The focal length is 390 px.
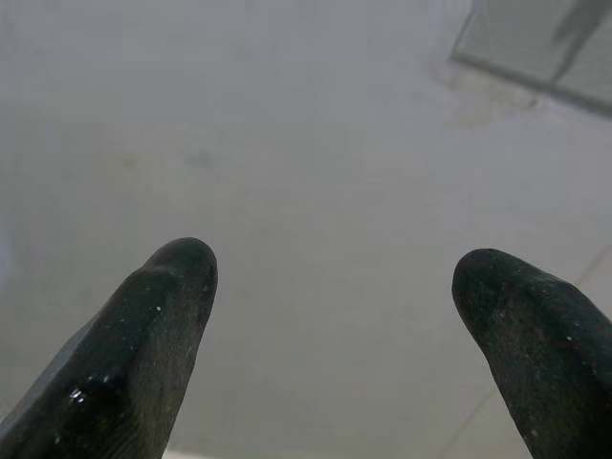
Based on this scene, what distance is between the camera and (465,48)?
1.114ft

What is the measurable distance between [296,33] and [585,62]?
253 millimetres

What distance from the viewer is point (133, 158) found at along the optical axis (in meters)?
0.413

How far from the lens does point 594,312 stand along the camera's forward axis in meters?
0.069

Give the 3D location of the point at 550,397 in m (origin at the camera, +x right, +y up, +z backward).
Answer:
(0.041, -0.029, -0.067)

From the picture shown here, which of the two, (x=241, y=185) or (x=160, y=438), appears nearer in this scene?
(x=160, y=438)

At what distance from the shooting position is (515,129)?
0.379 m

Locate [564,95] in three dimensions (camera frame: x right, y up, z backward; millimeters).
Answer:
(234, 123, -357)

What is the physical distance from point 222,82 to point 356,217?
7.87 inches

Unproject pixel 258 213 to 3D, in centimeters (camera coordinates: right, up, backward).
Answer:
(-5.9, 1.7, -44.6)

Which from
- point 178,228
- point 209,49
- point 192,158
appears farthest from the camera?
point 178,228

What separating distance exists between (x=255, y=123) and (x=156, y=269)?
12.91 inches

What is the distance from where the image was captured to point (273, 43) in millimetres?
343

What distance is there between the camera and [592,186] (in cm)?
41.0

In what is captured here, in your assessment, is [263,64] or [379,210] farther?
[379,210]

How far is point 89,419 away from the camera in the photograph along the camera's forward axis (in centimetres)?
5.4

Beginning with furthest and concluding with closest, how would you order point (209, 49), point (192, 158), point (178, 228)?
point (178, 228) → point (192, 158) → point (209, 49)

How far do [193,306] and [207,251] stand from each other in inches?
0.71

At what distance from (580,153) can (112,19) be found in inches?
18.07

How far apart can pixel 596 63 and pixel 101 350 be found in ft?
1.409

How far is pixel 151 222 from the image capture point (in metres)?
0.459

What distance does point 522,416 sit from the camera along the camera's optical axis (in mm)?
75

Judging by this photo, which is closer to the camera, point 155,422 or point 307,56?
point 155,422
